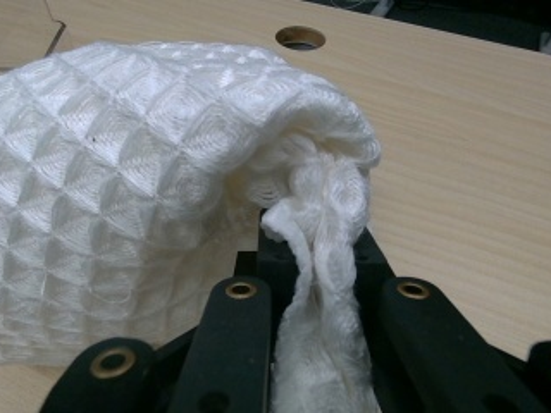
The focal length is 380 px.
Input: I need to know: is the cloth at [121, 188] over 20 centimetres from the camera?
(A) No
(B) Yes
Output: (A) No
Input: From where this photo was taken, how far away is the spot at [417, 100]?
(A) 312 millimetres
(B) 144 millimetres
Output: (A) 312 millimetres
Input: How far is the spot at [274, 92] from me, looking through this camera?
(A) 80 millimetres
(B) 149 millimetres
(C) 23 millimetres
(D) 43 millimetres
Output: (A) 80 millimetres
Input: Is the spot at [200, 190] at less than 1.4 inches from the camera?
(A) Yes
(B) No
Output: (B) No
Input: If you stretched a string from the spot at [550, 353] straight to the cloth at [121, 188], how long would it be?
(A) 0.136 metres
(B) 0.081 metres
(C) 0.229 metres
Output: (B) 0.081 metres
